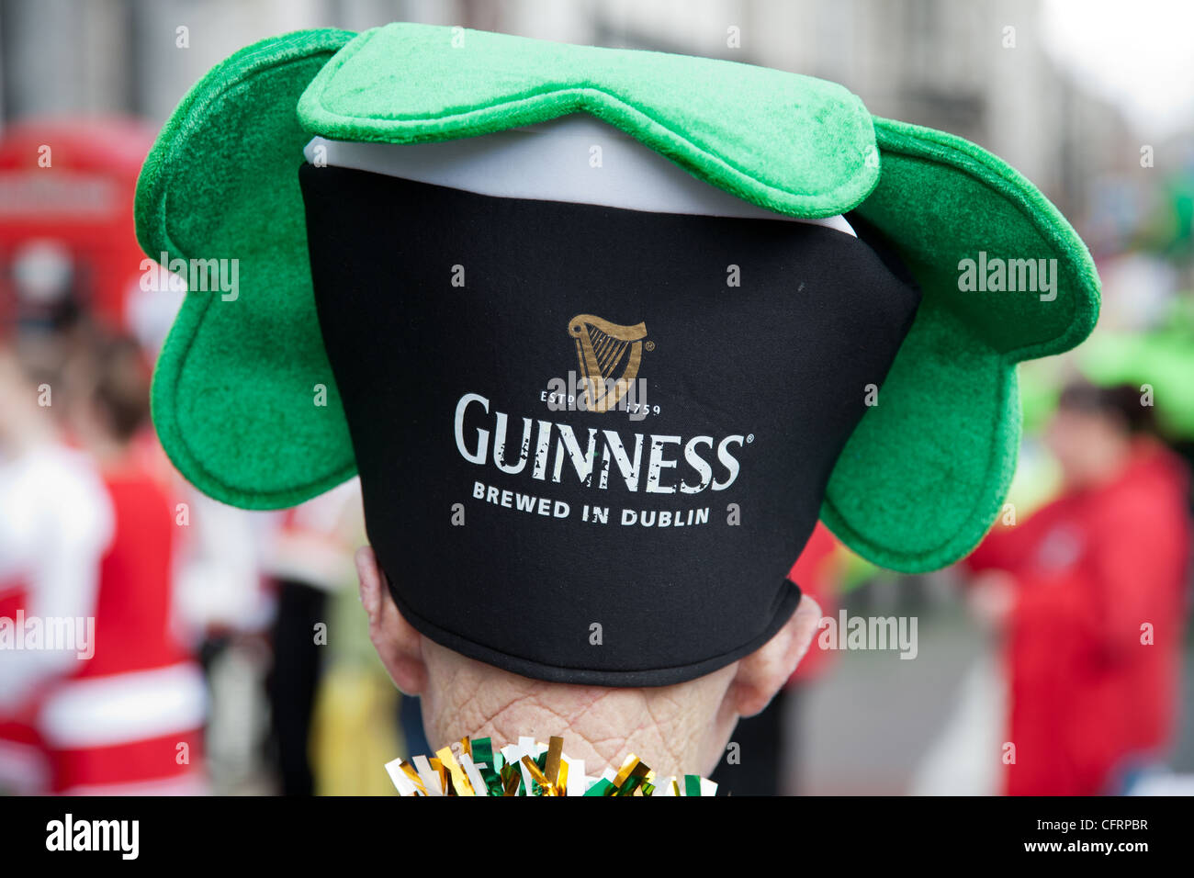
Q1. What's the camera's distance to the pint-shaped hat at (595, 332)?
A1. About 74.7 cm

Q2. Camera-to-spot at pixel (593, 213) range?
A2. About 73.8 cm

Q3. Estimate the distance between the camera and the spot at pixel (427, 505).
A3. About 78.3 cm

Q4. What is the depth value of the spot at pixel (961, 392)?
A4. About 85.8 cm

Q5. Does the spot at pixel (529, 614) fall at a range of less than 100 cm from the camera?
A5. Yes

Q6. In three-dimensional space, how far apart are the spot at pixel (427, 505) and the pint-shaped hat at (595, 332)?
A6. About 10.5 cm

